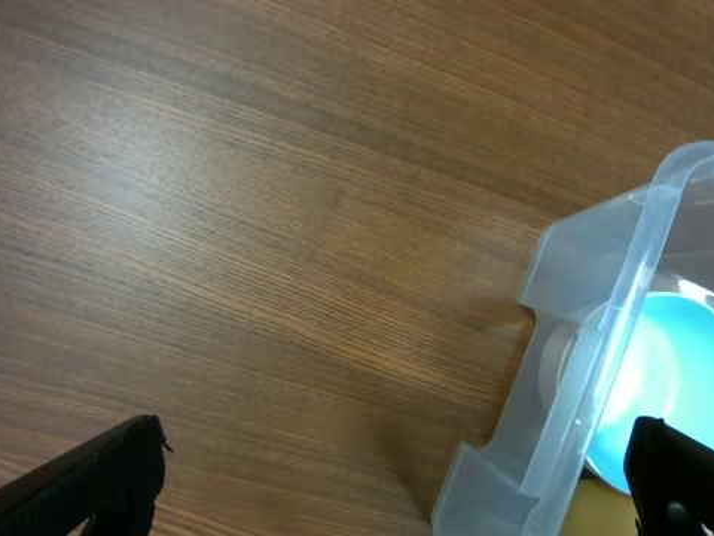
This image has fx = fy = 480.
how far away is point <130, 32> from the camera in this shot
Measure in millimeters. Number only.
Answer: 304
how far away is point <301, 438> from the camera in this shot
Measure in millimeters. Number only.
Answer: 311
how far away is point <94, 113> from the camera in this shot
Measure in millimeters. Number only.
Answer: 302
